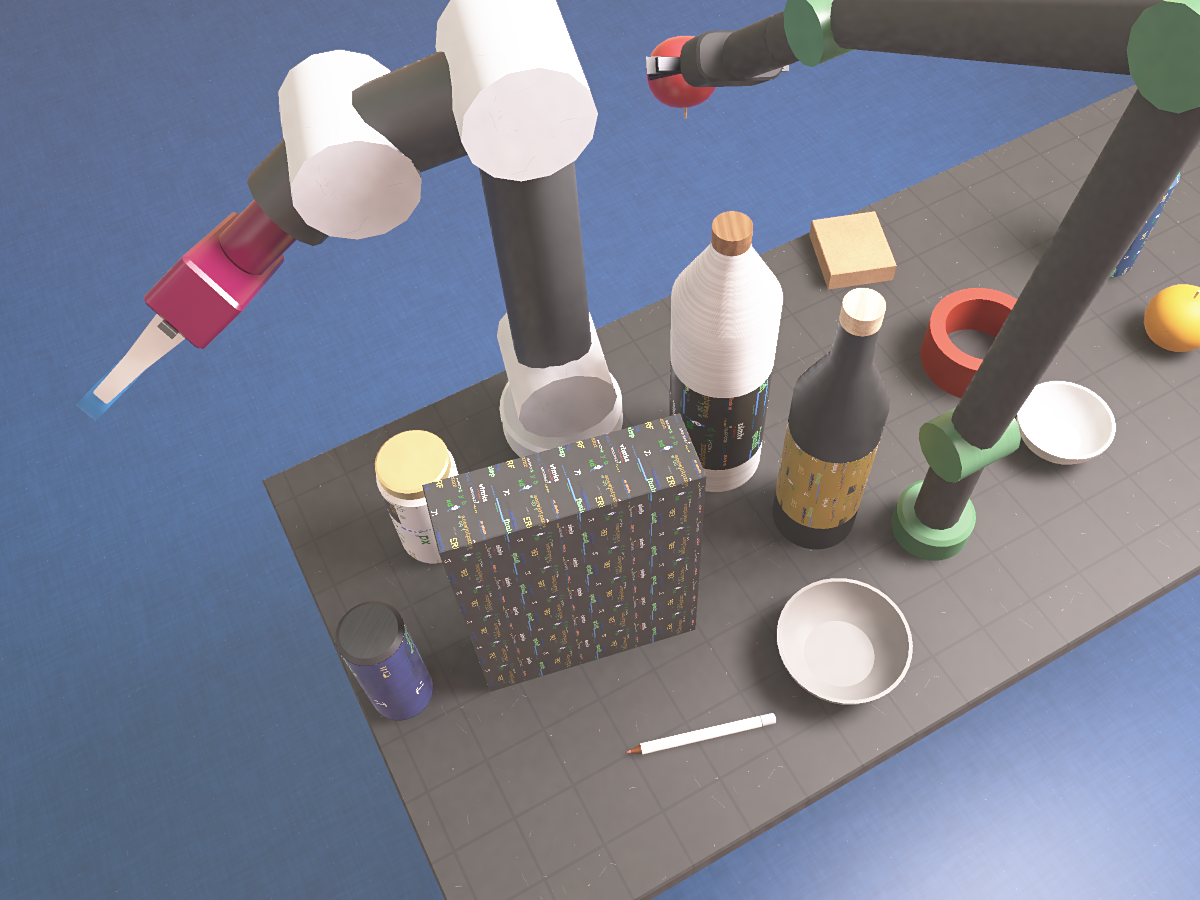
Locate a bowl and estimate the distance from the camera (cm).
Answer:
(1065, 423), 105.6 cm

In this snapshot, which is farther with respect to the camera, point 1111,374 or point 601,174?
point 601,174

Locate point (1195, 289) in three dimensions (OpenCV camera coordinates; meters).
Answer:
(0.581, -0.157, 1.065)

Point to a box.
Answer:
(574,549)

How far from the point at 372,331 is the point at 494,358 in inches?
10.43

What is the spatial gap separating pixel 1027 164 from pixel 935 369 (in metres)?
0.339

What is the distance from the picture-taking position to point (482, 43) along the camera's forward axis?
69.7 centimetres

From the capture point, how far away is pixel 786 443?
91.1 centimetres

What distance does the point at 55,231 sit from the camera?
2.416 m

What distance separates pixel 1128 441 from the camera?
104.6 centimetres

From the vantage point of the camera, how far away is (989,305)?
1.091 m

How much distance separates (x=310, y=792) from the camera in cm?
172.6

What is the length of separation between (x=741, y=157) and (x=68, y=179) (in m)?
1.536

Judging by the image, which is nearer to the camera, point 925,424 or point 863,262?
point 925,424

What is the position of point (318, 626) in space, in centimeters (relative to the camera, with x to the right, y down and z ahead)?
(-48.4, 30.3, 187.8)

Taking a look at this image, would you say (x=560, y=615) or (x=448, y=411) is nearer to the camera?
(x=560, y=615)

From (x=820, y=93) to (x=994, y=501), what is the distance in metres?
1.767

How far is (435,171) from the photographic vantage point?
2463mm

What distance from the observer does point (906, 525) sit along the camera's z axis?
3.187ft
